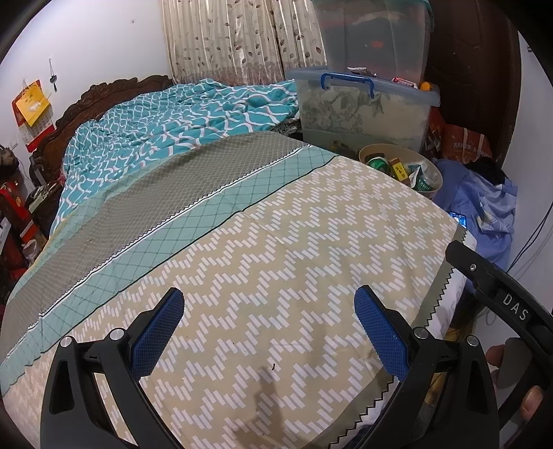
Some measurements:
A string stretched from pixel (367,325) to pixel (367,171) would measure 33.6 centimeters.
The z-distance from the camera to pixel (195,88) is 129.1 centimeters.
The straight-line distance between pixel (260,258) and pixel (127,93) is 236.8 centimeters.
